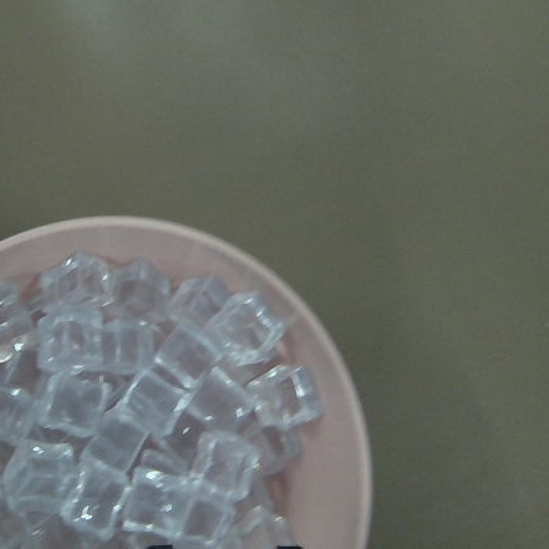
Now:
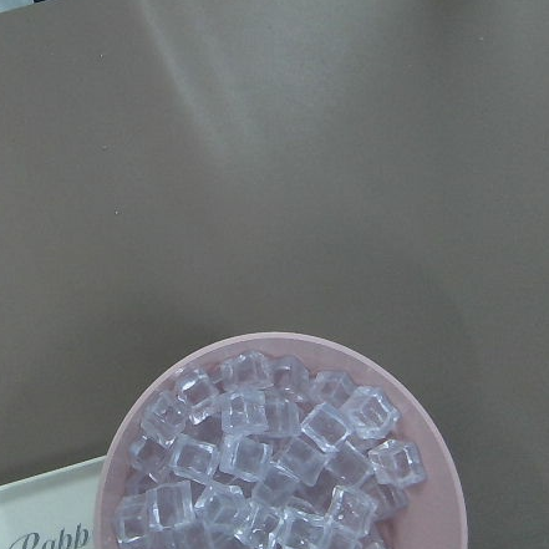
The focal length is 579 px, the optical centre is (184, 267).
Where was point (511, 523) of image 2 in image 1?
[441, 464]
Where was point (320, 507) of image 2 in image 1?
[185, 464]
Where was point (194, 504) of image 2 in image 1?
[1, 475]
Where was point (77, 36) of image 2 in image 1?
out of view
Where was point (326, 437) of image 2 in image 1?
[189, 368]
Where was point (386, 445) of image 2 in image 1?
[273, 373]
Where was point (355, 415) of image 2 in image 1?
[226, 334]
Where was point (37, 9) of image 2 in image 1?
out of view
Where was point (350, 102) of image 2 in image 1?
out of view
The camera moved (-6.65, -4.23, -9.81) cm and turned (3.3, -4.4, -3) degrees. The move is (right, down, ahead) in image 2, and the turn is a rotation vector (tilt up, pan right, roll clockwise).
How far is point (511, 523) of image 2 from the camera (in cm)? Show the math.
Same point in image 1: (441, 464)
Lens distortion: small
Without the rotation = (441, 464) rotated by (-3.3, 4.4, 3) degrees = (490, 526)
Disparity in x = 490 − 511 = -21 px
Pixels from centre = 490 − 184 = 306 px
Depth = (focal length × move right − pixels from centre × move ahead) ÷ disparity = (579 × (-6.65) − 306 × (-9.81)) ÷ (-21) = (-3850.35 − (-3001.86)) ÷ (-21) = -848.49 ÷ (-21) = 40.4 cm
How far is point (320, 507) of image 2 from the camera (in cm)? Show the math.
Same point in image 1: (185, 464)
Lens distortion: small
Without the rotation = (185, 464) rotated by (-3.3, 4.4, 3) degrees = (219, 503)
Disparity in x = 219 − 320 = -101 px
Pixels from centre = 219 − 184 = 35 px
Depth = (focal length × move right − pixels from centre × move ahead) ÷ disparity = (579 × (-6.65) − 35 × (-9.81)) ÷ (-101) = (-3850.35 − (-343.35)) ÷ (-101) = -3507 ÷ (-101) = 34.7 cm
